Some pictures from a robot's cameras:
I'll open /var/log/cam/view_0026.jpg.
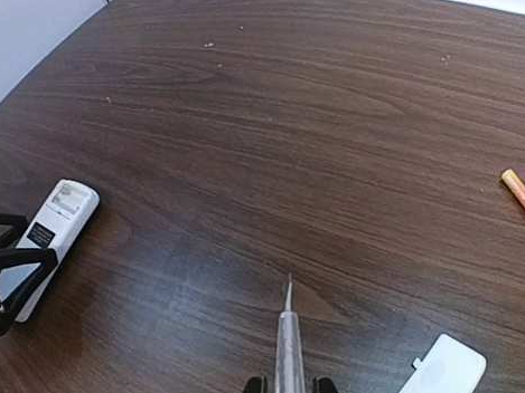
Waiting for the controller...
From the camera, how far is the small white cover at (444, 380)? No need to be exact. 7 in
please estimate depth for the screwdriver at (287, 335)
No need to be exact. 4 in
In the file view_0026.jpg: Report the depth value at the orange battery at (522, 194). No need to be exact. 9 in
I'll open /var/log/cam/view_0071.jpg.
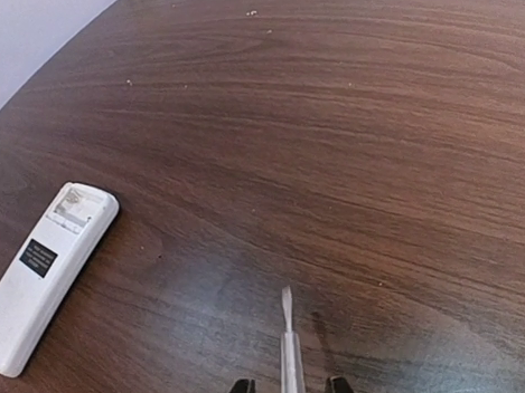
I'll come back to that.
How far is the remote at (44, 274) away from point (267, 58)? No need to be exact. 9 in
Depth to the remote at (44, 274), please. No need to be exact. 8 in
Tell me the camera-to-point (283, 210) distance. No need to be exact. 8 in
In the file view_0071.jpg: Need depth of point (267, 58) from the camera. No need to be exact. 11 in
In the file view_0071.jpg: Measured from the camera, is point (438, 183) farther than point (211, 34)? Nope
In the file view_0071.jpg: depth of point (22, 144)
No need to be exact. 14 in
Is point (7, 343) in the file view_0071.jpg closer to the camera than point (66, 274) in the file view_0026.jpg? Yep
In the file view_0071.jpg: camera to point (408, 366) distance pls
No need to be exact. 5 in
